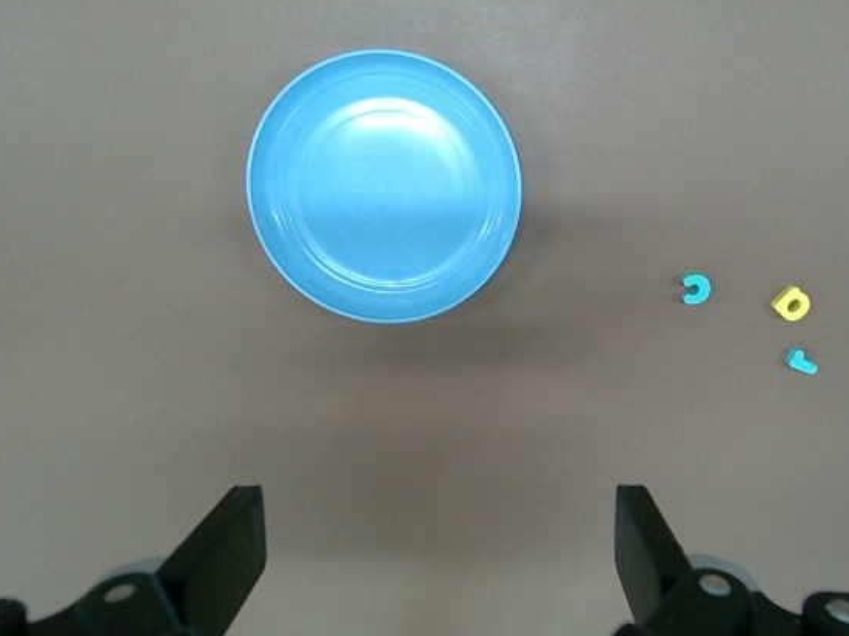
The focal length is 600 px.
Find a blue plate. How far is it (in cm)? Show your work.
Position in the image: (387, 185)
Edges: (248, 186), (520, 186)
Size in pixels = 520 - 248 = 272 px
Real size: about 19.7 cm
Distance from the camera = focal length * real size / size in pixels = 600 * 19.7 / 272 = 43.5 cm
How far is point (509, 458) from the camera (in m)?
0.518
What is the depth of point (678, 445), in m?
0.519
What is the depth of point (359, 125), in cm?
44.1
